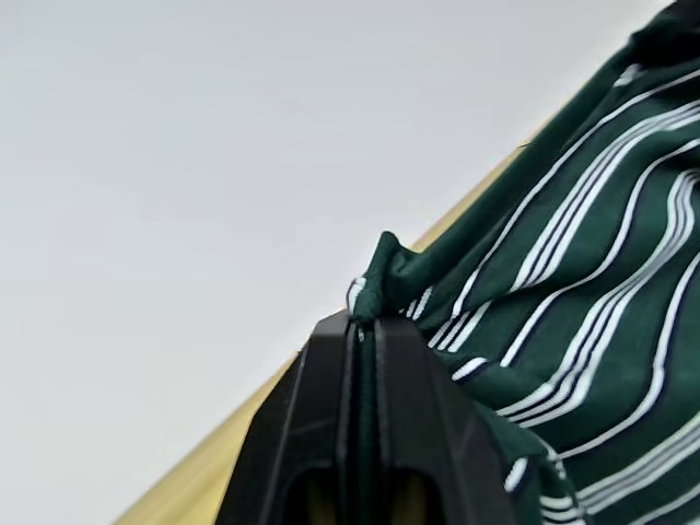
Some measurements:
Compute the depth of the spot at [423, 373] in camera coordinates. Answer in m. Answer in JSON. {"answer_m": 0.065}
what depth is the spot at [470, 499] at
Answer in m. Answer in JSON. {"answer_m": 0.049}
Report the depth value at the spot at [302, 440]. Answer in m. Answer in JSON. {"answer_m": 0.057}
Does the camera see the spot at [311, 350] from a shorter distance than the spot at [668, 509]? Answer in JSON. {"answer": true}
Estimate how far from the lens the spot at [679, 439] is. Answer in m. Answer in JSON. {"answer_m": 0.137}
